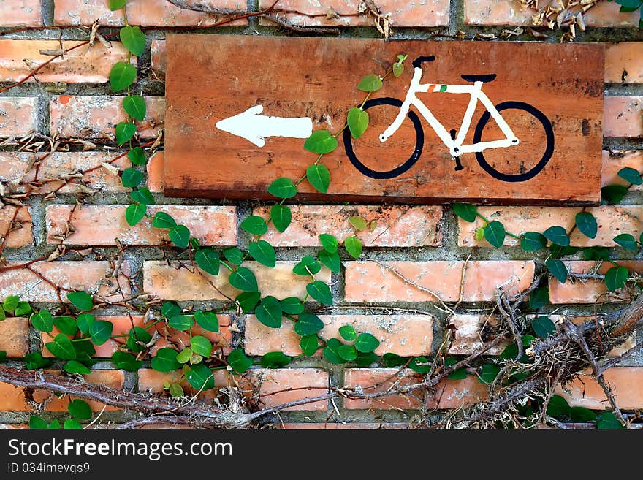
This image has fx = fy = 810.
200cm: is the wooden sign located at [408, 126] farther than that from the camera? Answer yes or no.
no
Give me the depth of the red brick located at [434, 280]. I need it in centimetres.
Roughly 91cm.
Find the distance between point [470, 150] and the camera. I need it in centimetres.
It's roughly 88cm from the lens.
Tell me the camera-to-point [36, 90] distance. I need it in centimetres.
Depth: 89cm.
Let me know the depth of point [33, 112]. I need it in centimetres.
Point [33, 112] sits about 88cm away.
